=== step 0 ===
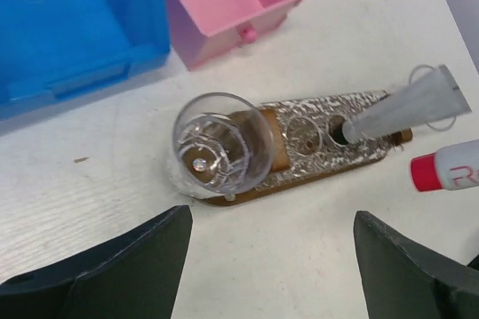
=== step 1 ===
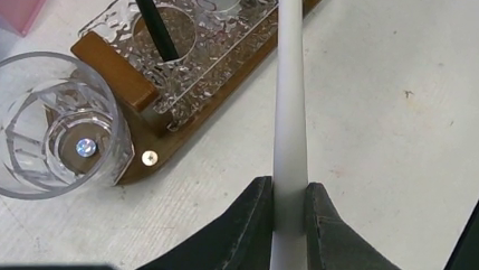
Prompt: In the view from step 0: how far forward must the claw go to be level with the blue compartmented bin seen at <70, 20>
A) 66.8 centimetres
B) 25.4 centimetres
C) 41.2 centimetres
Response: B

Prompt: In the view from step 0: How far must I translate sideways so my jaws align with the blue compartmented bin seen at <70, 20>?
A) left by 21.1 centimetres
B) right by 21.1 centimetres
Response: A

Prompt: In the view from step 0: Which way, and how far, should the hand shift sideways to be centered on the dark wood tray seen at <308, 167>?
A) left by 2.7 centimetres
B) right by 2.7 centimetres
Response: B

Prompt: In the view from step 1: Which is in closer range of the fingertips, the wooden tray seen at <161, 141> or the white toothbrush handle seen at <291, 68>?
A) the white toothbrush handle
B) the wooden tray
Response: A

